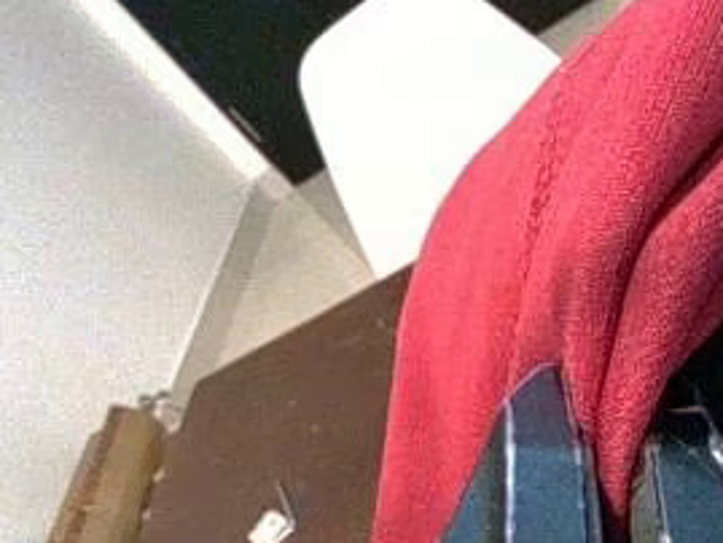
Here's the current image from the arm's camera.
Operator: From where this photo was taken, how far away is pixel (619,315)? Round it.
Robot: Around 9 centimetres
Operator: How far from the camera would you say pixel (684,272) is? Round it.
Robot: Around 9 centimetres
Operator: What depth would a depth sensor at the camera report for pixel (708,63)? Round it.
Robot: Around 9 centimetres
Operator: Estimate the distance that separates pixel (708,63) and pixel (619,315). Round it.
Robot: Around 2 centimetres
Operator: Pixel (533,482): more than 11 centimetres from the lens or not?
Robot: No
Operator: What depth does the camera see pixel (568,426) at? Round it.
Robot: Around 9 centimetres
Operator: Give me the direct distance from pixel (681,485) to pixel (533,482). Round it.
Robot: Around 1 centimetre
